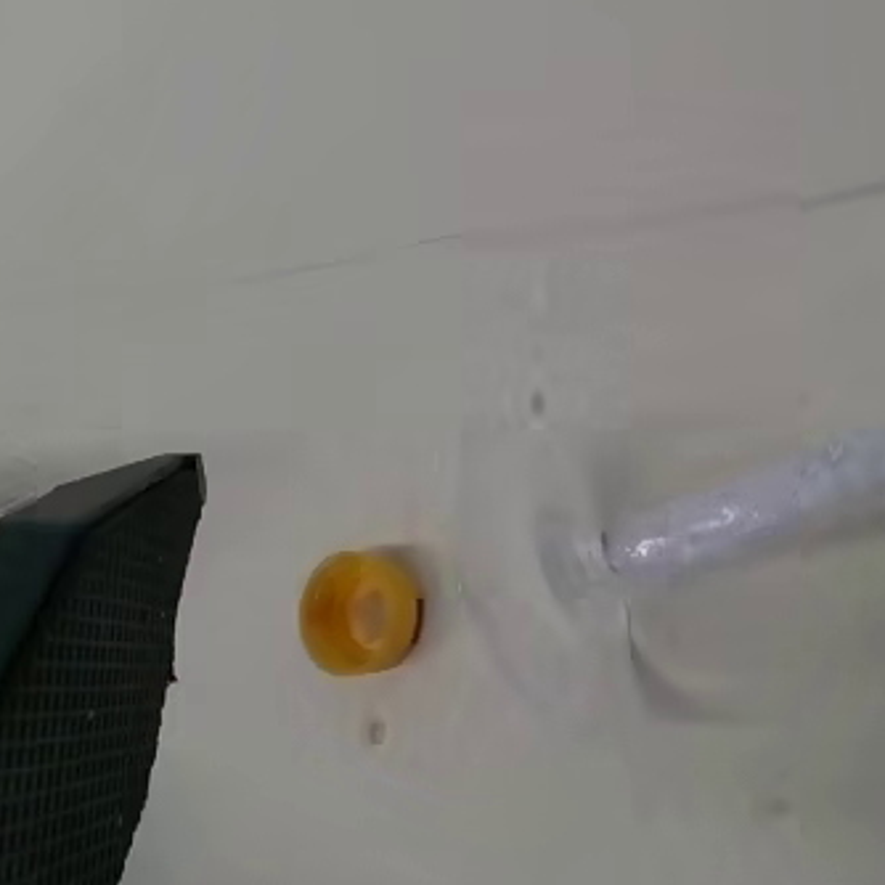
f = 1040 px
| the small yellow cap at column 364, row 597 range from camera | 25.2 centimeters |
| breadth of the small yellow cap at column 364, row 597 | 2.9 centimeters |
